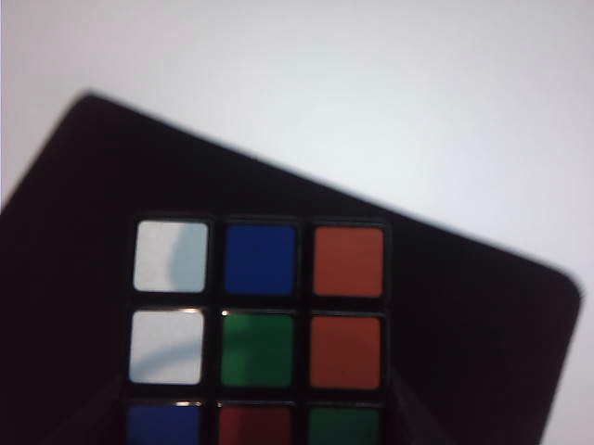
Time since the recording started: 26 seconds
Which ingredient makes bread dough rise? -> Yeast
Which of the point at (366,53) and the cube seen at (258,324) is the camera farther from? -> point at (366,53)
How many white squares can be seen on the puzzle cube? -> Two white squares
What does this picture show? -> A puzzle cube with colourful squares sits on a black mat with rounded corners, against a white surface.
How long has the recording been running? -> It has been running for 26 seconds.
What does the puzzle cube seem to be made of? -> It seems to be made of plastic.
